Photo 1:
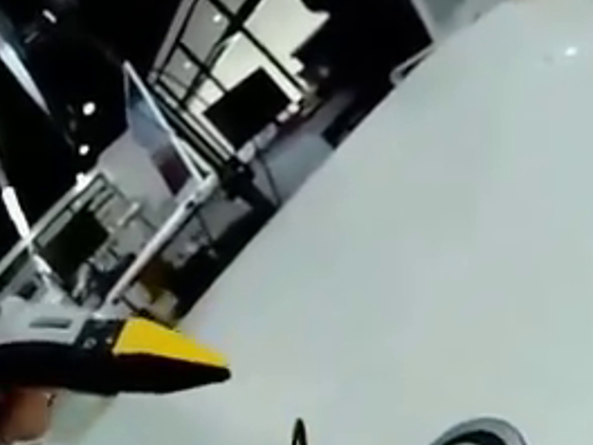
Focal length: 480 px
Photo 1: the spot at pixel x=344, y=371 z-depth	25 centimeters.
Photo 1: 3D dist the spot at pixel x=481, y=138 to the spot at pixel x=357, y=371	22 centimeters.
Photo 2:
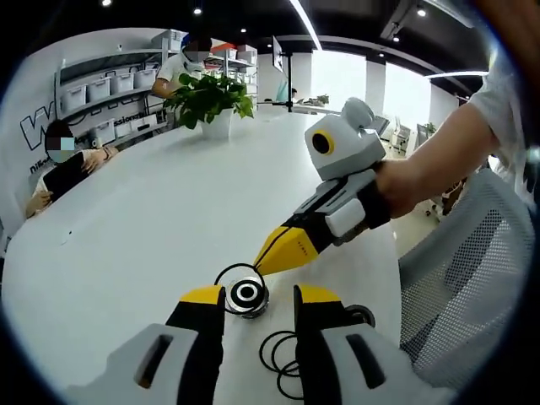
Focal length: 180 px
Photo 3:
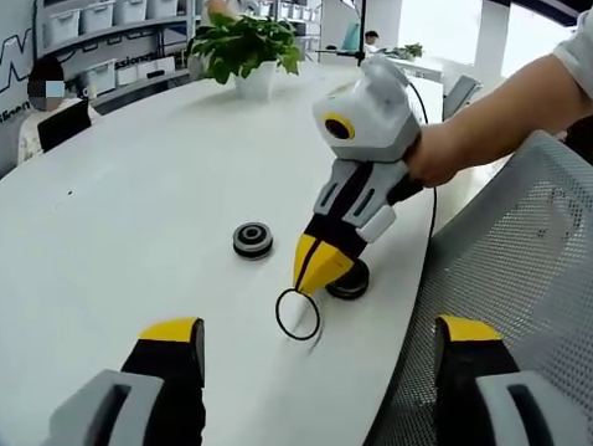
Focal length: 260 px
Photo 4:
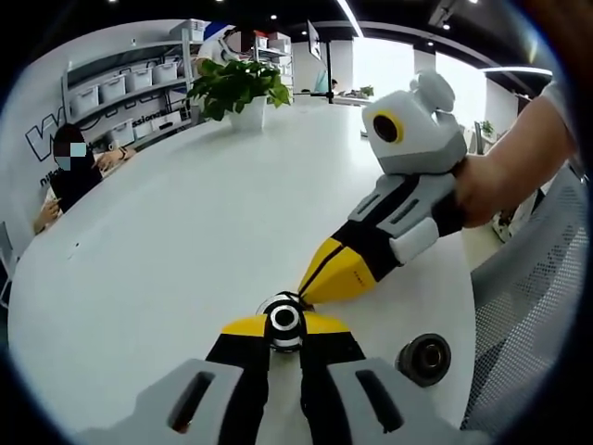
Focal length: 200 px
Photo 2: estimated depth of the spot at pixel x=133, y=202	32 centimeters.
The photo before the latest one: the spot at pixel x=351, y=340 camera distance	21 centimeters.
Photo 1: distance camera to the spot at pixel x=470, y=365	18 centimeters.
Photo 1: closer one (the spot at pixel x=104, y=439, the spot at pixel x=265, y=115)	The spot at pixel x=104, y=439.
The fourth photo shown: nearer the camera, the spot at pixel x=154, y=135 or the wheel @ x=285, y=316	The wheel @ x=285, y=316.
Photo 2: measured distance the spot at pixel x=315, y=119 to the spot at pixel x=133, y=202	136 centimeters.
